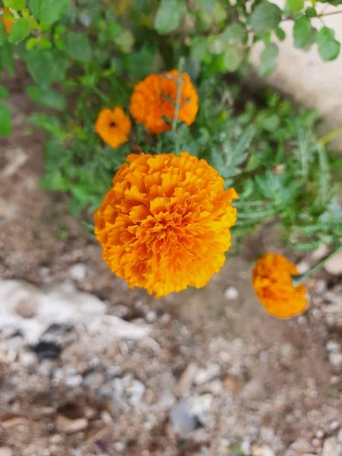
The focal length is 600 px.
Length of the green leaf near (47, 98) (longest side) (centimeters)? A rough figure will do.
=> 3 cm
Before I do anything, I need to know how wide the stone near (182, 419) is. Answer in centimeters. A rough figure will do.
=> 2 cm
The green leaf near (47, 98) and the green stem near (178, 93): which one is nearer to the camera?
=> the green stem
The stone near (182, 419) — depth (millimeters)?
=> 494 mm
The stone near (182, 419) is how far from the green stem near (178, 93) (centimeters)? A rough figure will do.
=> 27 cm
